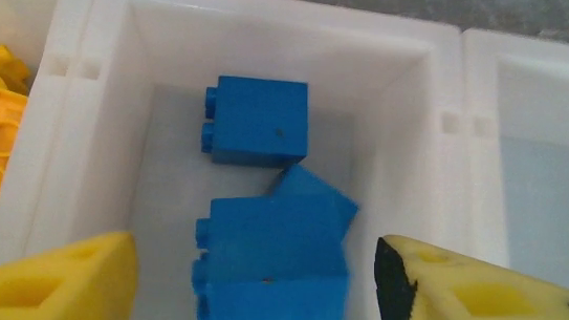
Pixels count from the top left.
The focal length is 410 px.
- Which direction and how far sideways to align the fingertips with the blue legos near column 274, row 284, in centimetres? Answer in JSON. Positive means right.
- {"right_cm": 0.6}
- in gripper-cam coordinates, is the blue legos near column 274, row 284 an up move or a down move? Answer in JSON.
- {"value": "down"}
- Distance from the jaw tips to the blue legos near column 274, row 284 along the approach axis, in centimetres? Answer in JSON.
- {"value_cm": 1.1}
